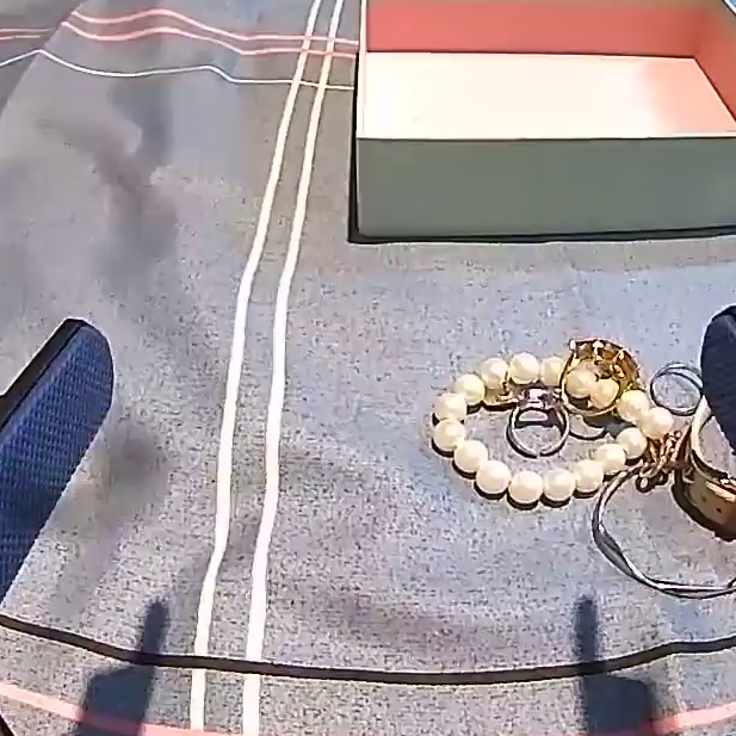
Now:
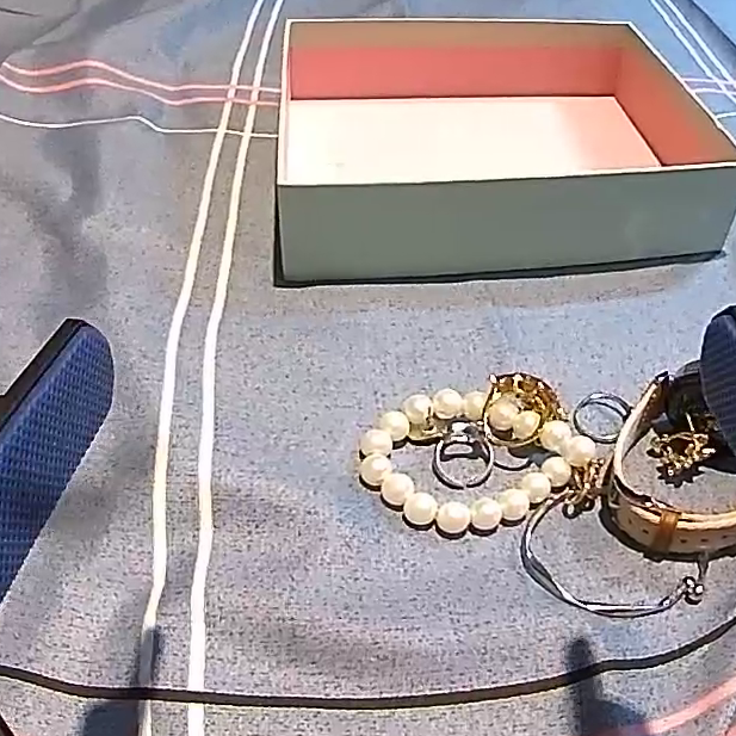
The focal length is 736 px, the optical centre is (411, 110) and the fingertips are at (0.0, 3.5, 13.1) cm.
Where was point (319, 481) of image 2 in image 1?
[390, 445]
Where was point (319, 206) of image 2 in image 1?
[397, 161]
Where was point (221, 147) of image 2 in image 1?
[295, 99]
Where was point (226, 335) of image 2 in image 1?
[298, 292]
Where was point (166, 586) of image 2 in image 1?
[227, 551]
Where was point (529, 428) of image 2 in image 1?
[606, 397]
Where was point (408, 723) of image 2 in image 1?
[469, 700]
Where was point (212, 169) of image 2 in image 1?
[286, 122]
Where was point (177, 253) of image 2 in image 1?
[249, 207]
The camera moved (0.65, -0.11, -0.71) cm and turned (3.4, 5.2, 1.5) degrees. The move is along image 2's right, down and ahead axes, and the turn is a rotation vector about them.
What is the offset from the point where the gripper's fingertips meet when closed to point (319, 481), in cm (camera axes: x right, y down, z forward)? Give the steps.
Match in image 1: (390, 445)
Lens distortion: too large to triangulate
Estimated depth ≈ 19.8 cm
Right of the camera ≈ -2.7 cm
Down from the camera ≈ 11.1 cm
Offset = (right, down, depth) − fingertips = (-2.7, 11.1, 19.8) − (0.0, 3.5, 13.1) = (-2.7, 7.6, 6.7) cm
Between the fingers? no
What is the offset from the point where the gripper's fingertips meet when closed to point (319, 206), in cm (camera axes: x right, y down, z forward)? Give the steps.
Match in image 1: (397, 161)
Lens distortion: too large to triangulate
Estimated depth ≈ 27.0 cm
Right of the camera = (x − centre x) × depth ÷ focal length = (319 − 411) × 27.0 ÷ 736 = -3.4 cm
Down from the camera = (y − centre y) × depth ÷ focal length = (206 − 110) × 27.0 ÷ 736 = 3.5 cm
Offset = (right, down, depth) − fingertips = (-3.4, 3.5, 27.0) − (0.0, 3.5, 13.1) = (-3.4, 0.0, 13.9) cm
Between the fingers? no
